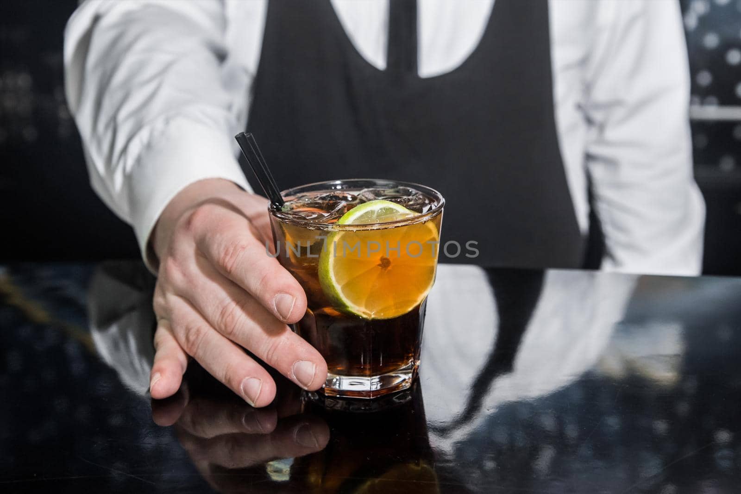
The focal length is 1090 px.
How wide must the gripper open to fit around the lime slice?
Answer:
5.4 centimetres, roughly.
How far is the lime slice from me, looking through this camera?
Answer:
The depth is 51.1 centimetres.
what length is the brown cocktail drink
Answer:
Roughly 10.5 centimetres.
